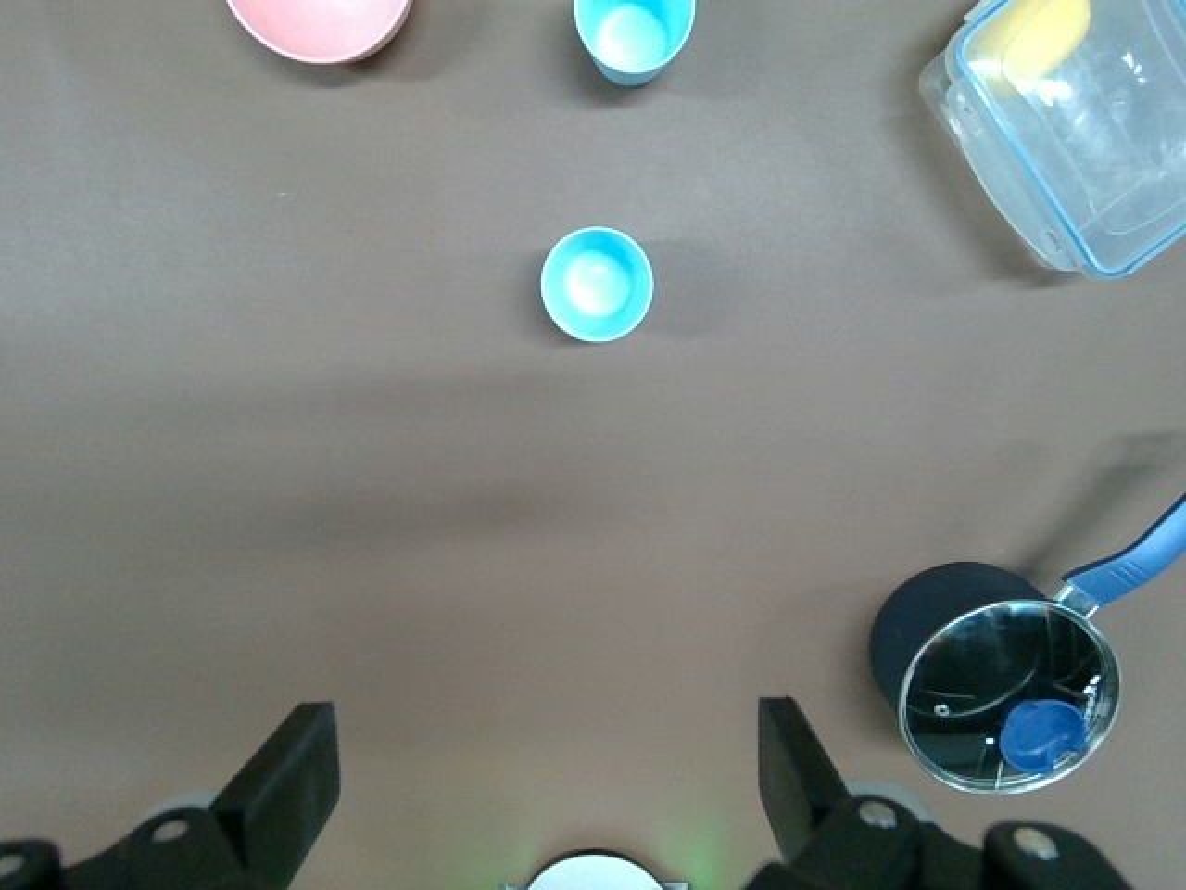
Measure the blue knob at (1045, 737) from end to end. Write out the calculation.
True span: about 5.8 cm
Endpoints: (1004, 727), (1084, 747)
Span in the image = sqrt((1084 - 1004)^2 + (747 - 727)^2) = 82 px
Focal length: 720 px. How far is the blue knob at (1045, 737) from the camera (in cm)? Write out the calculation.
Depth = focal length * true span / span in the image = 720 * 5.8 / 82 = 50.9 cm
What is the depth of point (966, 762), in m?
0.570
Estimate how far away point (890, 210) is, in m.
0.553
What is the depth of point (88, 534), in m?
0.623
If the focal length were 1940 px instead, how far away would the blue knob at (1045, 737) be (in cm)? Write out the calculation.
Depth = focal length * true span / span in the image = 1940 * 5.8 / 82 = 137.2 cm
